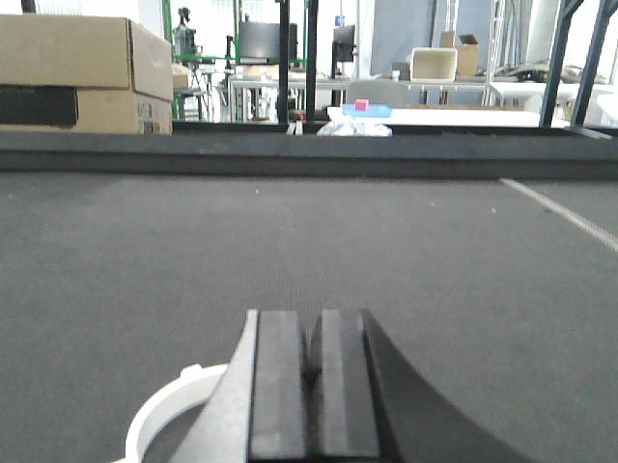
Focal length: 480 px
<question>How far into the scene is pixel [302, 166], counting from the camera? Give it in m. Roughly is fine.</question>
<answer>about 0.95 m</answer>
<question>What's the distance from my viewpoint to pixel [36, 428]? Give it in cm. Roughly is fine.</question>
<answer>about 32 cm</answer>
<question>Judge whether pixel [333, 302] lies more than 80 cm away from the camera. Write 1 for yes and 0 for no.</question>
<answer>0</answer>
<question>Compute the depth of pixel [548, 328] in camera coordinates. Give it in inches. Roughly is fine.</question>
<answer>about 17 in</answer>
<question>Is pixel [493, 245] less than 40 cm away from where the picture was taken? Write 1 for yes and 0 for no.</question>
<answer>0</answer>
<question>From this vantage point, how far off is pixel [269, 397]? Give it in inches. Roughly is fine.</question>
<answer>about 3 in</answer>
